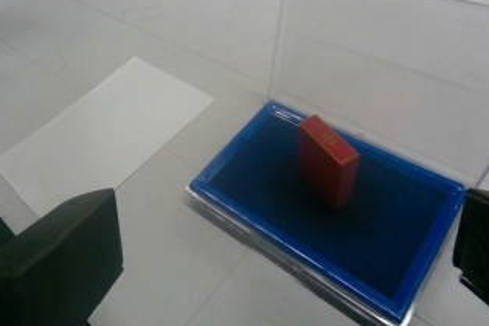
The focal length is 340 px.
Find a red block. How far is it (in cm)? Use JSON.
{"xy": [329, 160], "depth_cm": 15.6}
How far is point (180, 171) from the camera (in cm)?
23.1
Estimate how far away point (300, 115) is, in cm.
22.1
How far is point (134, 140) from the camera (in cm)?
25.3
